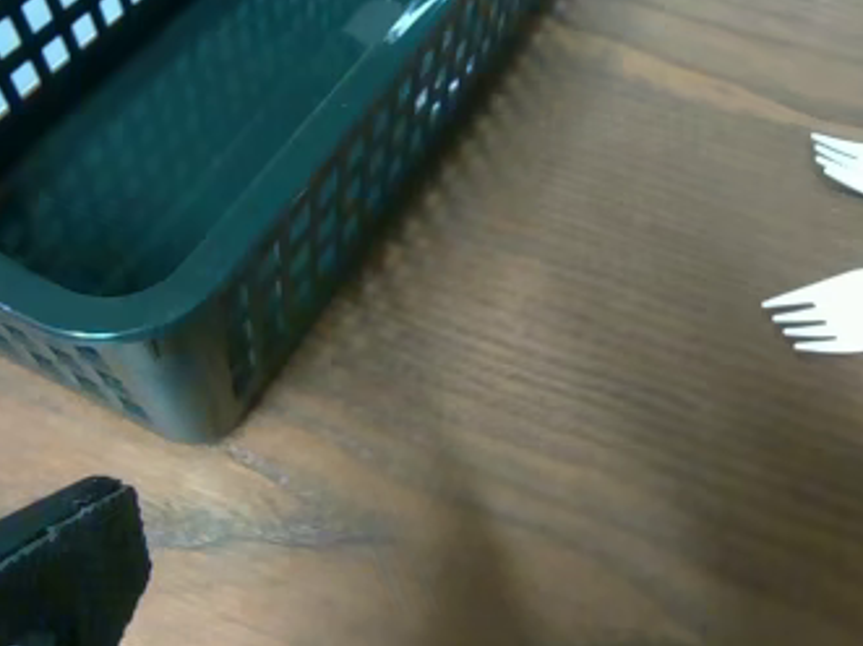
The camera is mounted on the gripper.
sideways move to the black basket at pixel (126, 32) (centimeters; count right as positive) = -13.3
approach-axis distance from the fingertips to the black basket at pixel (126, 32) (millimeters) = 205
